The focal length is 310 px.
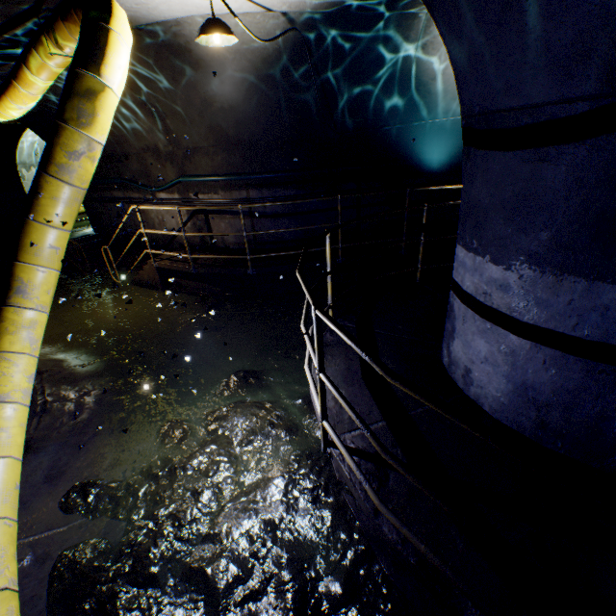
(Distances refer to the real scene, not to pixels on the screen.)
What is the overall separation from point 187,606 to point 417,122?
26.4 feet

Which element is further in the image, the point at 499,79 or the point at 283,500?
the point at 283,500

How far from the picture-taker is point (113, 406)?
4.15 meters

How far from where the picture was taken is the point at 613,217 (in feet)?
5.21

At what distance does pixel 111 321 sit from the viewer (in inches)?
265

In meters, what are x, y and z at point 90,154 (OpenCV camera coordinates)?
(-2.17, -1.53, 3.07)

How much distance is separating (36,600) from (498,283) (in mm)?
4191

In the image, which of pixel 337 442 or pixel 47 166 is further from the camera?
pixel 47 166

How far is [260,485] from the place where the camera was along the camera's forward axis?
2.95m

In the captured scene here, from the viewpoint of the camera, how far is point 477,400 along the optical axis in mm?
2727

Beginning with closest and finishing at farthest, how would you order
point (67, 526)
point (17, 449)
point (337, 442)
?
point (337, 442) < point (17, 449) < point (67, 526)

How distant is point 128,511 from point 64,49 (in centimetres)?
559

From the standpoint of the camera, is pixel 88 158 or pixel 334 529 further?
pixel 88 158

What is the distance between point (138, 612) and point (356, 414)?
226cm

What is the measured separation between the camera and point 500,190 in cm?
205

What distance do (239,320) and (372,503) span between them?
16.0ft

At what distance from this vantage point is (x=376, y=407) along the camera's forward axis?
2775mm

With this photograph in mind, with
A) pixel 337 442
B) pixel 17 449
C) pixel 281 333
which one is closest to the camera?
pixel 337 442

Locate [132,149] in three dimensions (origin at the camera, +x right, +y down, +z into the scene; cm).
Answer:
(-434, -391, 761)

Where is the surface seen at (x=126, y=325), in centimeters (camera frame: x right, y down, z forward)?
(-385, 38, 654)

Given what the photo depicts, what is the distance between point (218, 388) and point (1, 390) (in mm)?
2225

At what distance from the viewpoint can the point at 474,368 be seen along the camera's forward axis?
8.76 ft

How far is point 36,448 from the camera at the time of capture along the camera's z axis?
3.29 m
